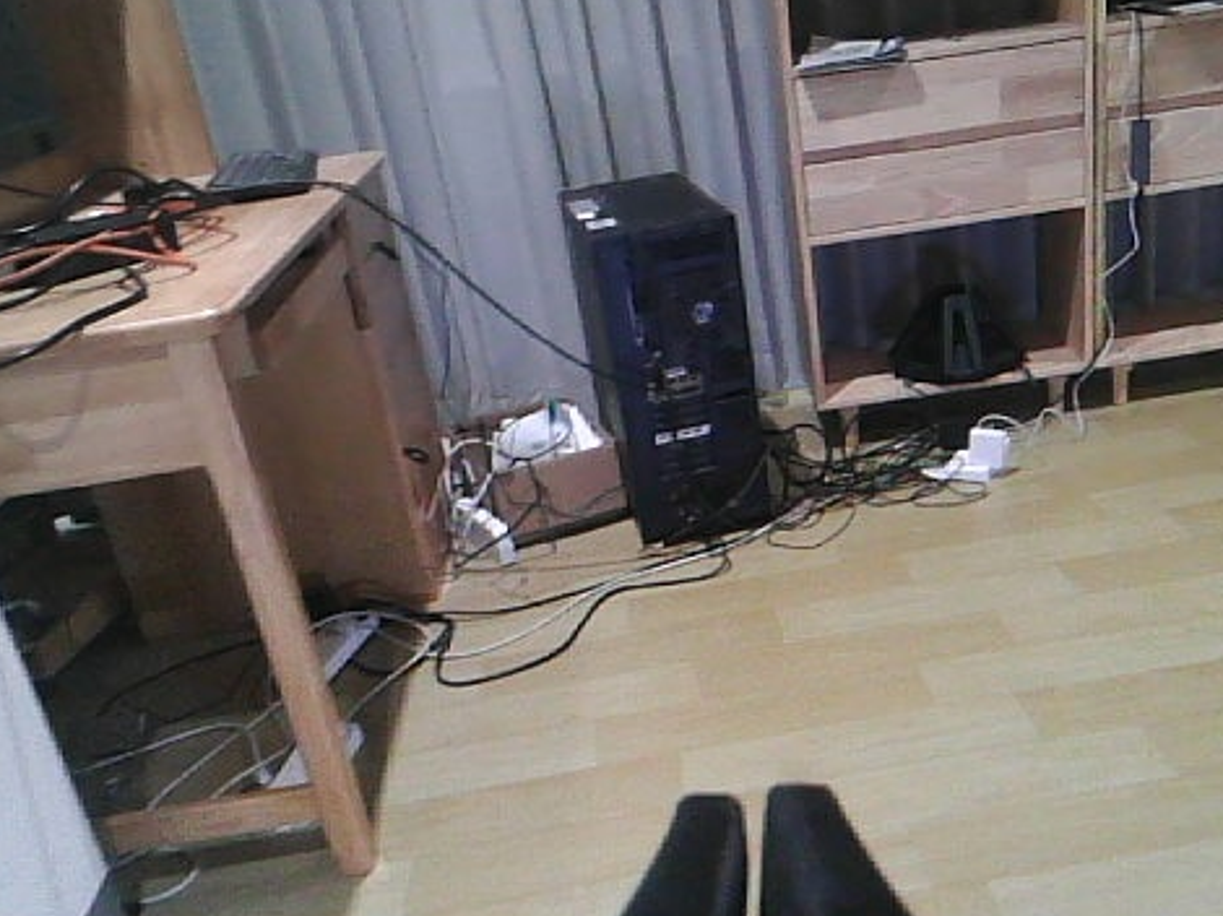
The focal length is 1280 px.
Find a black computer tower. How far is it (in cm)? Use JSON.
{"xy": [654, 245], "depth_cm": 216.4}
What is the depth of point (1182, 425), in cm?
263.3
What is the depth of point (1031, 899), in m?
1.446
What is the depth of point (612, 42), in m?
2.731
